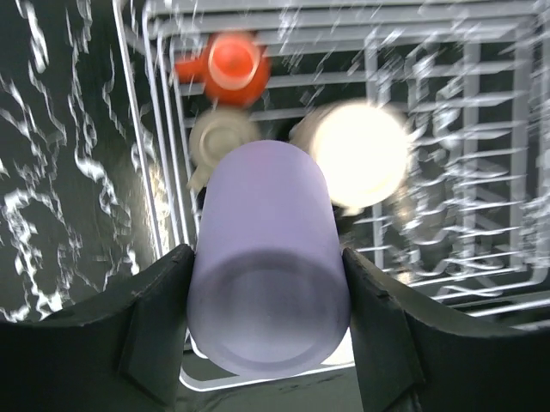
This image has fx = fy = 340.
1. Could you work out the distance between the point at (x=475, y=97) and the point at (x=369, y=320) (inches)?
14.7 in
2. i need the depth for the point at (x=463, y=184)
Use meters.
0.395 m
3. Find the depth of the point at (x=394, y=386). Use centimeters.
8.5 cm
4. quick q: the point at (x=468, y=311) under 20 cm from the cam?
No
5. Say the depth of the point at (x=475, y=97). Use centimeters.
37.9 cm
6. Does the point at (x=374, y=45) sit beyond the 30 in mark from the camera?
No
